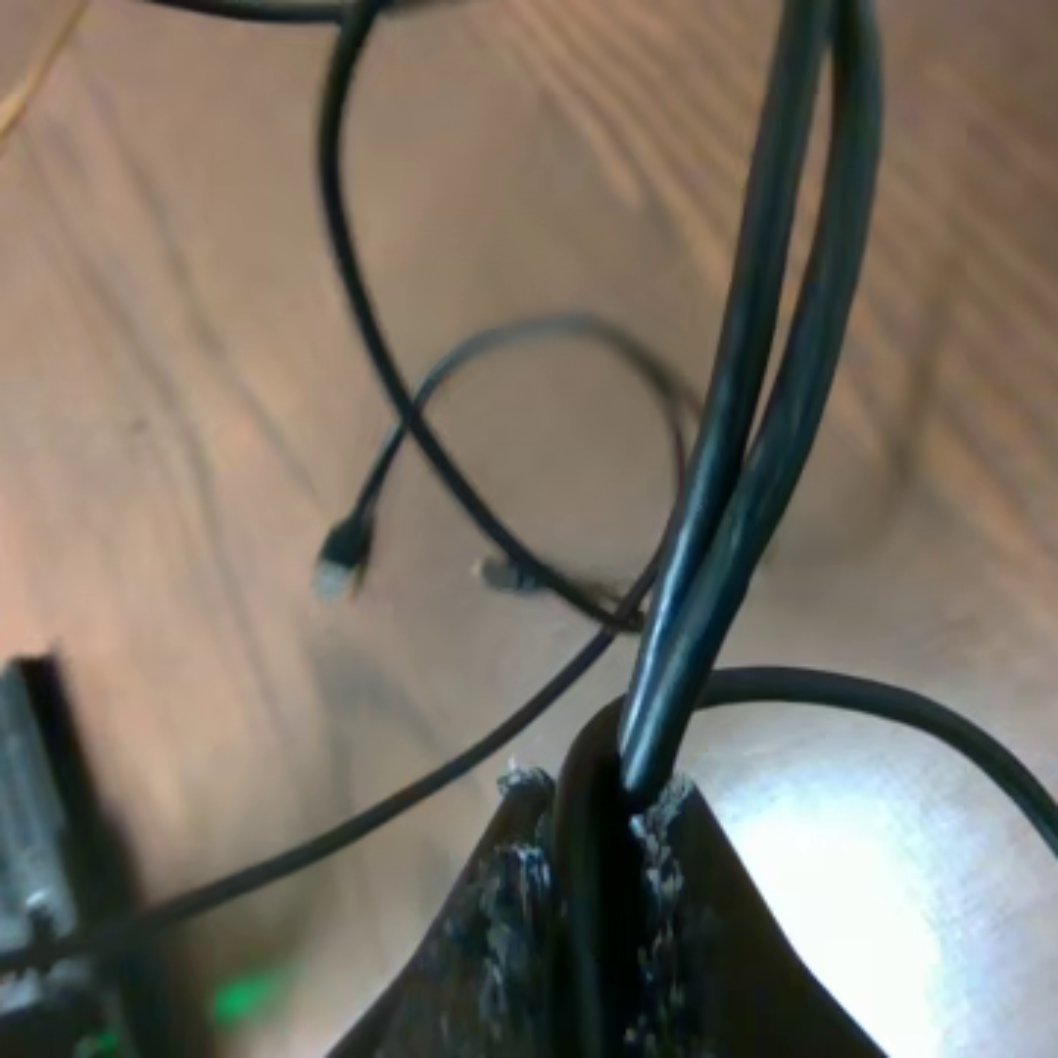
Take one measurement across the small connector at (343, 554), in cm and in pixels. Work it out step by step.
Physical span ~ 3.6 cm
Edges: (332, 594), (356, 512)
Apparent span = sqrt((356 - 332)**2 + (594 - 512)**2) = 85 px
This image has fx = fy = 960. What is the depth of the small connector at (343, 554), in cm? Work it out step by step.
Depth = focal length * physical span / apparent span = 960 * 3.6 / 85 = 40.7 cm
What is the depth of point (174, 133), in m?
0.53
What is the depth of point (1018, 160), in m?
0.28
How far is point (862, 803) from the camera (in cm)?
27.2
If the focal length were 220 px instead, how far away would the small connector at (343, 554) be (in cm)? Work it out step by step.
Depth = focal length * physical span / apparent span = 220 * 3.6 / 85 = 9.3 cm
